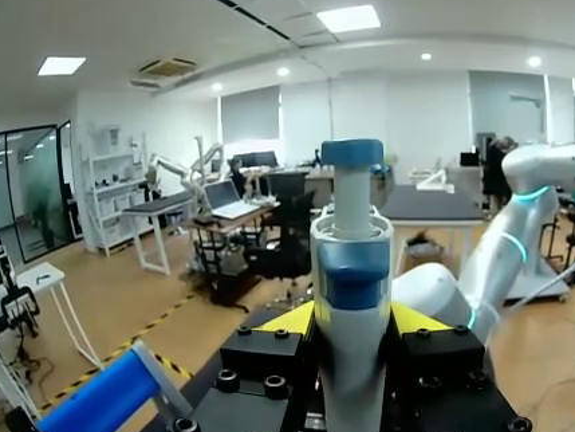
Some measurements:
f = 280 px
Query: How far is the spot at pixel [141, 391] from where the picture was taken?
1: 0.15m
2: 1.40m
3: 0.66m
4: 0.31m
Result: 4
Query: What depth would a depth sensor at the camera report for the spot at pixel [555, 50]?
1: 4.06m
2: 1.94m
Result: 2
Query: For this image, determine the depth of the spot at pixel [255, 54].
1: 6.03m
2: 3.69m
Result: 2
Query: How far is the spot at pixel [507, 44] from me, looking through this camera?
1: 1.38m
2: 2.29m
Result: 2
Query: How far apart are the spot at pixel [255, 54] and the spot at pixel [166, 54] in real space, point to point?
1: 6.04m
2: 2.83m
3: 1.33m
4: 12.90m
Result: 3
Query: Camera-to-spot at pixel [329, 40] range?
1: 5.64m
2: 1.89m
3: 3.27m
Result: 3
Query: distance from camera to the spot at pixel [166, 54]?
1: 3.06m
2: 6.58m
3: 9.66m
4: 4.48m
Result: 1
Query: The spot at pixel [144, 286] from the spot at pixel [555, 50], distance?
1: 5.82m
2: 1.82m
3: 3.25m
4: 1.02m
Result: 1
